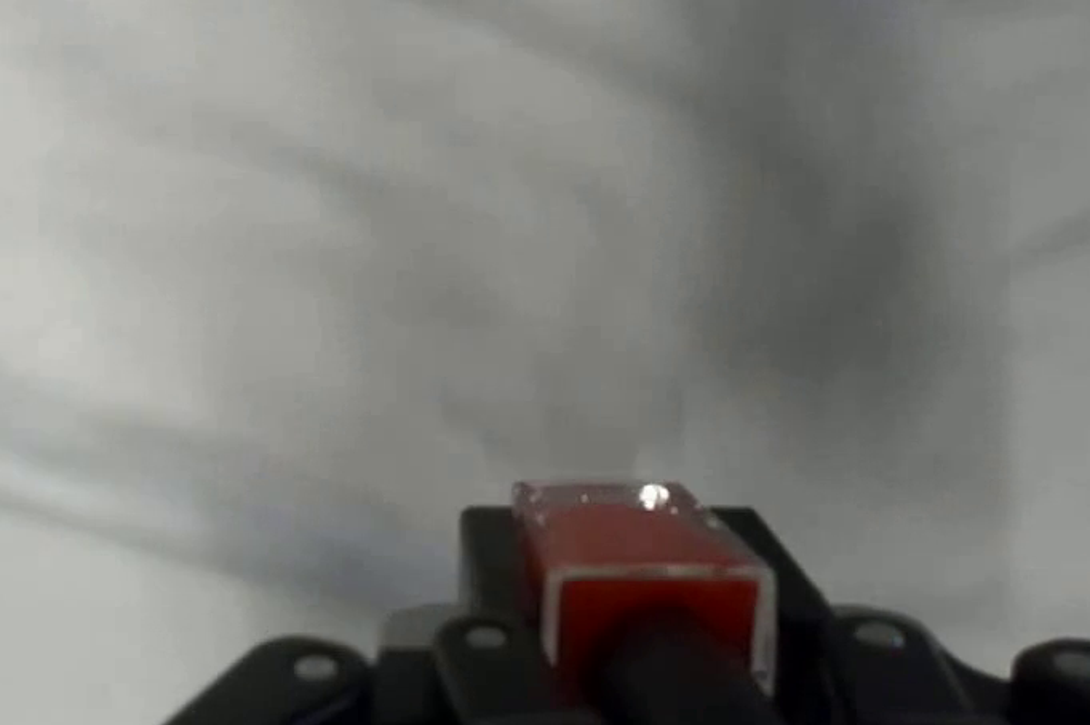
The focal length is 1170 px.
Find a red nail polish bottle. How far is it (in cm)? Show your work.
Position in the image: (628, 535)
Opposite edges: (539, 589), (774, 585)
Apparent size = √((774 − 539)² + (589 − 585)²) = 235 px
Real size ≈ 2.8 cm
Distance from the camera = focal length × real size ÷ apparent size = 1170 × 2.8 ÷ 235 = 13.9 cm
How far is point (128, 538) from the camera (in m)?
0.230
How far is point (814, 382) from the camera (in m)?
0.207
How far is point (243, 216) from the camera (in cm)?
21.0
